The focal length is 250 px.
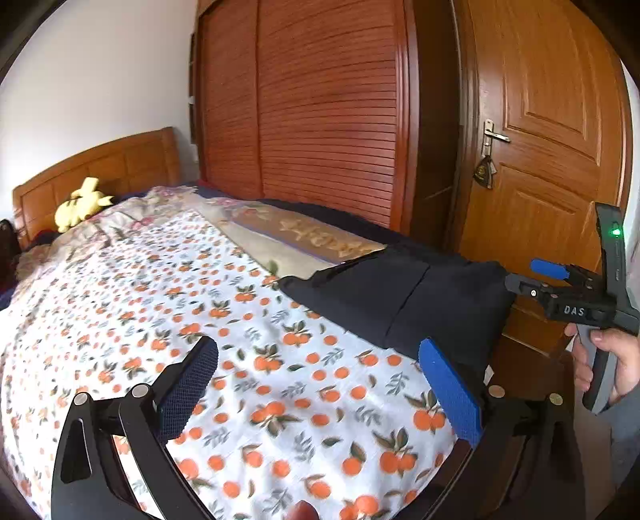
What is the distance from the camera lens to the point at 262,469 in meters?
0.196

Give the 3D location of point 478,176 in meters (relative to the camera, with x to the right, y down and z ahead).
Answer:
(0.694, -0.403, 0.848)

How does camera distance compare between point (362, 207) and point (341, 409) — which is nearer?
point (341, 409)

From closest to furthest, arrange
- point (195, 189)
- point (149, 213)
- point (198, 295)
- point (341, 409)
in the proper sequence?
point (341, 409)
point (198, 295)
point (149, 213)
point (195, 189)

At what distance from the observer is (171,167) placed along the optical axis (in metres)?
1.551

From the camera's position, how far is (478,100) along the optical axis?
70.6 centimetres

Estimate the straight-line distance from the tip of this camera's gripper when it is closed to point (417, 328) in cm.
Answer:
20.3

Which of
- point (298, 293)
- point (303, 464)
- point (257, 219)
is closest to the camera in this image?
point (303, 464)

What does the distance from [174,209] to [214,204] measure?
39.1 cm

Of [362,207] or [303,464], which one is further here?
[362,207]

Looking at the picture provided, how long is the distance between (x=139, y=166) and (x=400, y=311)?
195.7 centimetres

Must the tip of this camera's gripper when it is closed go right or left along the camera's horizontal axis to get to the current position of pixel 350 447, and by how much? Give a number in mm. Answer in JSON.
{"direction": "right", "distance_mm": 35}

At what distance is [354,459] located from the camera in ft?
0.652

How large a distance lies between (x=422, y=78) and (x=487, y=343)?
631mm

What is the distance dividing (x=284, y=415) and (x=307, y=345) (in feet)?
0.438

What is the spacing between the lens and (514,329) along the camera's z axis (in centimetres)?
96.7

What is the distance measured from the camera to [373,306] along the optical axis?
332 millimetres

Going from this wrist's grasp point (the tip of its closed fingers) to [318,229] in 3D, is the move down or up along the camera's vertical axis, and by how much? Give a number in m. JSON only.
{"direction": "up", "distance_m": 0.149}

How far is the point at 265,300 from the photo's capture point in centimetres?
48.4

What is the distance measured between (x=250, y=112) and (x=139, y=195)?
985 mm

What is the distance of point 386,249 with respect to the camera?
1.456 ft

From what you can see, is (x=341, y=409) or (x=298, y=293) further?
(x=298, y=293)

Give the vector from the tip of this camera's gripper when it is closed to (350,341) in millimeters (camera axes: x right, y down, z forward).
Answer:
(49, 75, 235)

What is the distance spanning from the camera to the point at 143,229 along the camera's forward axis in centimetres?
91.0

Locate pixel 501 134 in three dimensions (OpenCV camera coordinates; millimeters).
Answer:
(775, -573, 708)

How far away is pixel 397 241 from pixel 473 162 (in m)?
0.654

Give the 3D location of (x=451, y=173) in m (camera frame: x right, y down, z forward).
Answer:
(0.574, -0.412, 0.891)
